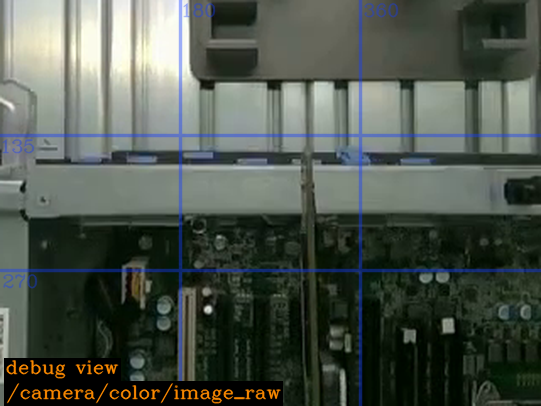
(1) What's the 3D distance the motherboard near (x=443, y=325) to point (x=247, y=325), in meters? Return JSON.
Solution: {"value_m": 0.107}
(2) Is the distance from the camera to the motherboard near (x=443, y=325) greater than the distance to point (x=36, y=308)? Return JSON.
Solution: {"value": true}
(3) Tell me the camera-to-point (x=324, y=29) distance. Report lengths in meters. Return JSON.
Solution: {"value_m": 0.389}
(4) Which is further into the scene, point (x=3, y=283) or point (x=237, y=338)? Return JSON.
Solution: {"value": "point (x=237, y=338)"}
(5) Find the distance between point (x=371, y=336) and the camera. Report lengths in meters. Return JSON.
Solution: {"value_m": 0.376}
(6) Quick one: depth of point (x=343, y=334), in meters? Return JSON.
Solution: {"value_m": 0.377}
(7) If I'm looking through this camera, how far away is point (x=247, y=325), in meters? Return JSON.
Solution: {"value_m": 0.377}
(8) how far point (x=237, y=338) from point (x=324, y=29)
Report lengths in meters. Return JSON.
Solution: {"value_m": 0.184}
